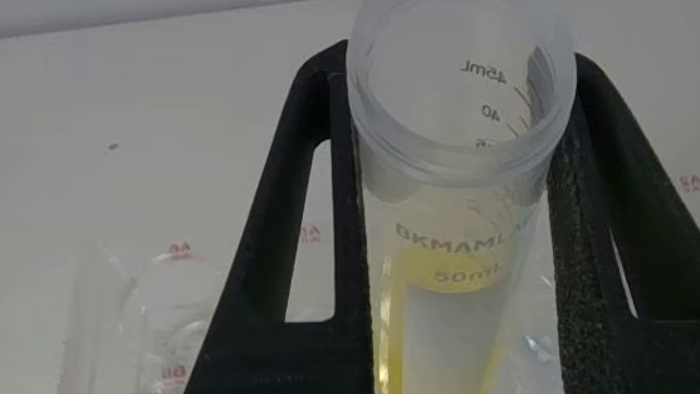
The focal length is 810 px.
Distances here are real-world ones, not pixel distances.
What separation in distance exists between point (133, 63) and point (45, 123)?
0.048m

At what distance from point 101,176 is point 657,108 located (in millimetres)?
240

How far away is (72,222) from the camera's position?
1.101 ft

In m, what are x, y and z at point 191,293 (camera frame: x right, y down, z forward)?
(-0.059, 0.035, 0.313)

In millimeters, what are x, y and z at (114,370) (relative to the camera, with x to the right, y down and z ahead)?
(-82, 60, 298)

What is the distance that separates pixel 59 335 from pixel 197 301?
5.1 centimetres

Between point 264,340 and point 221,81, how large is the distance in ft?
1.000

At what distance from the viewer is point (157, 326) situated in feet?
1.004

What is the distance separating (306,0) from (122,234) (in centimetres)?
15.0

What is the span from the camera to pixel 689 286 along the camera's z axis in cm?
8.4

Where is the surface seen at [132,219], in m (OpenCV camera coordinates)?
(-0.087, 0.008, 0.334)

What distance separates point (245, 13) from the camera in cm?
40.0

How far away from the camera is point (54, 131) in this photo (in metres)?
0.364

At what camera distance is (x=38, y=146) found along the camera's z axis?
360 mm

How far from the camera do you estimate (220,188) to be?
13.37 inches

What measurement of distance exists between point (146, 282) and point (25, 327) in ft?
0.149

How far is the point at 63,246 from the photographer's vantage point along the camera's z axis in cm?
33.0

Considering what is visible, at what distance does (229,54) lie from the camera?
0.383 metres
